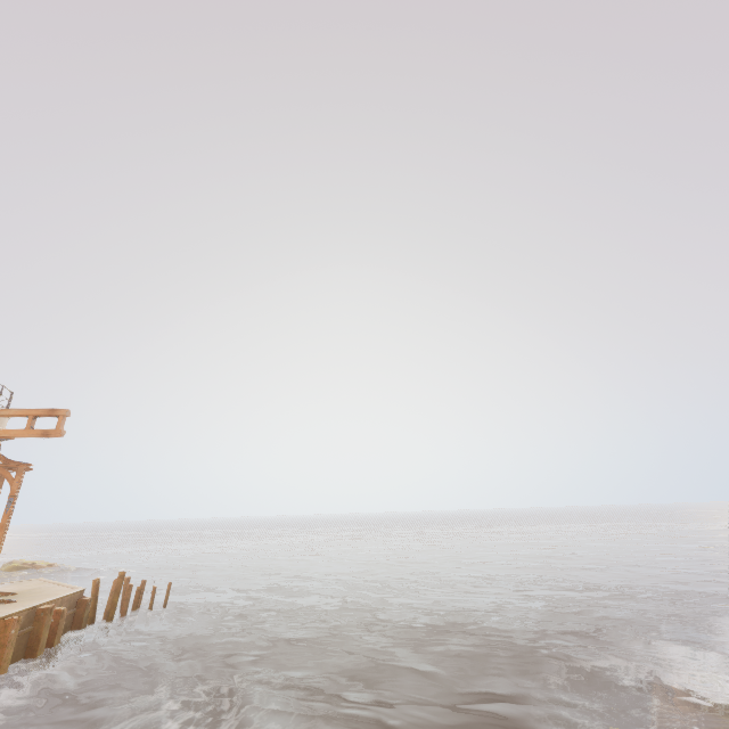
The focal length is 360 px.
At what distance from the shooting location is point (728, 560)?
33000 mm

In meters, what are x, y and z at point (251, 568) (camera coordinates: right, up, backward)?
(-11.76, -21.21, -37.81)

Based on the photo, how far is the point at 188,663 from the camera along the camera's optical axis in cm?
1391

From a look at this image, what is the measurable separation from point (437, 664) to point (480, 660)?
5.32 feet

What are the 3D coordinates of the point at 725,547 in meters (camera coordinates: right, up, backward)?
(37.92, -19.23, -38.34)

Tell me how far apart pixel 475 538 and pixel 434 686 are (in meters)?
62.2

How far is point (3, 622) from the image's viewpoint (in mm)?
11406

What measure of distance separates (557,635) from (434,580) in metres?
14.2

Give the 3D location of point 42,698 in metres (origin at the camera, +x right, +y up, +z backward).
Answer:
(-10.16, -10.55, -11.51)

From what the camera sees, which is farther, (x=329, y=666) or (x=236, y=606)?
(x=236, y=606)

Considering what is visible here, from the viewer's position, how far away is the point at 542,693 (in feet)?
35.6

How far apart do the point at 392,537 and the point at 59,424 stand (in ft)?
242

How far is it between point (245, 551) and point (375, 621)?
146ft

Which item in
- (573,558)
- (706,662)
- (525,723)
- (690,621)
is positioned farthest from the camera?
(573,558)

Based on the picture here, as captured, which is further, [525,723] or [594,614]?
[594,614]

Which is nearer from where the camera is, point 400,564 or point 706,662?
point 706,662

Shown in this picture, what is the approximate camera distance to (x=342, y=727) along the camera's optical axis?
31.0 feet

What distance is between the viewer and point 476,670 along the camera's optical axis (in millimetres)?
12500

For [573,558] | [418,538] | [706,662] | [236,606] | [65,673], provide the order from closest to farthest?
[706,662] → [65,673] → [236,606] → [573,558] → [418,538]

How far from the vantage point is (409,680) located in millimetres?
11914

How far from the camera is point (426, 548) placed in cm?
5206

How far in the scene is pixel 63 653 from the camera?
573 inches

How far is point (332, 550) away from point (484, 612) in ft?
126
